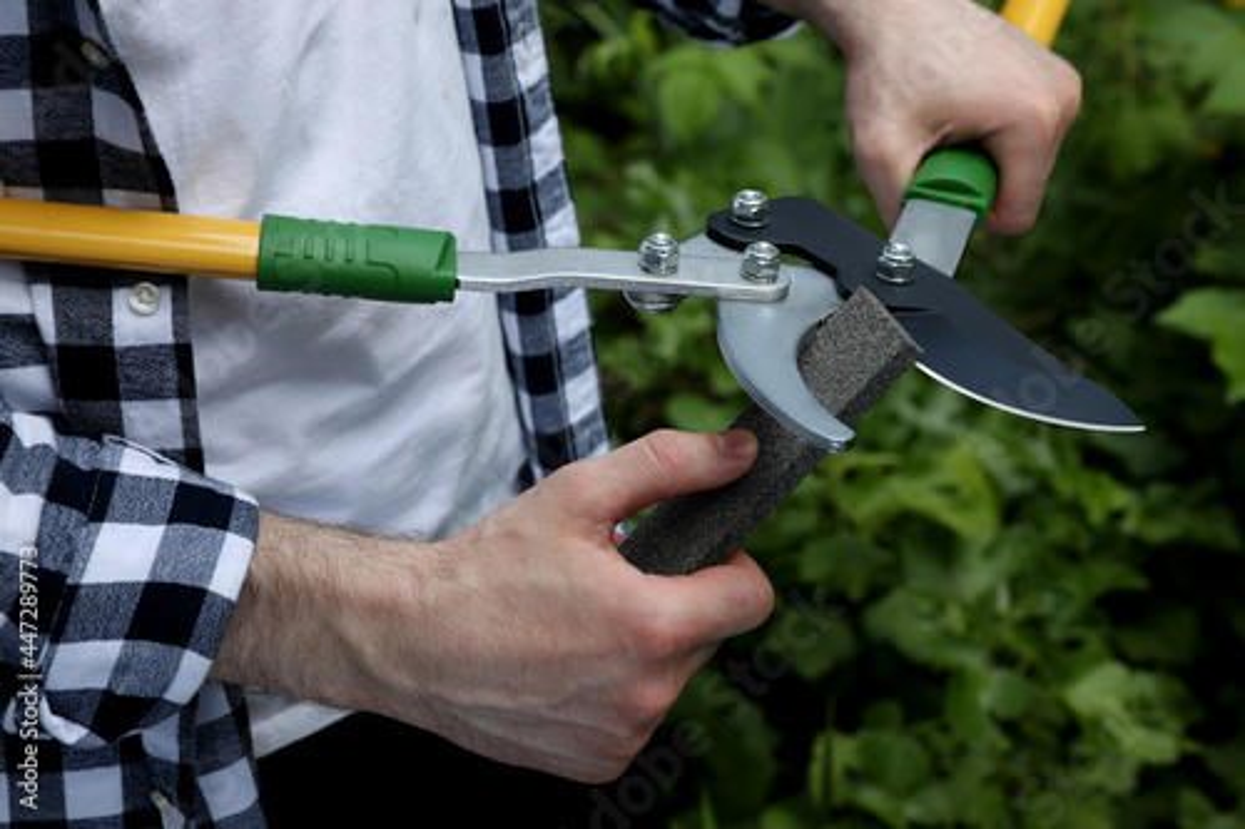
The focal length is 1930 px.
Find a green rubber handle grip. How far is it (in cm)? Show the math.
Location: (357, 260)
Opposite edges: (260, 252), (456, 270)
Span in the image = sqrt((456 - 260)^2 + (270 - 252)^2) = 197 px
Physical span ≈ 6.6 cm
Depth = focal length * physical span / span in the image = 1930 * 6.6 / 197 = 64.7 cm
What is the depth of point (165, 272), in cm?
65.7
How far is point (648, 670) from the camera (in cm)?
62.9
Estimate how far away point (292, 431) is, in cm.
71.6
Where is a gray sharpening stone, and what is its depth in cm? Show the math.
Location: (783, 454)
Opposite edges: (658, 573), (895, 322)
Span in the image = sqrt((895 - 658)^2 + (573 - 322)^2) = 345 px
Physical span ≈ 11.6 cm
Depth = focal length * physical span / span in the image = 1930 * 11.6 / 345 = 64.9 cm
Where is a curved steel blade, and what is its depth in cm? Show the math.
Location: (939, 322)
Opposite edges: (715, 217), (1144, 426)
Span in the image = sqrt((1144 - 715)^2 + (426 - 217)^2) = 477 px
Physical span ≈ 16.4 cm
Depth = focal length * physical span / span in the image = 1930 * 16.4 / 477 = 66.4 cm
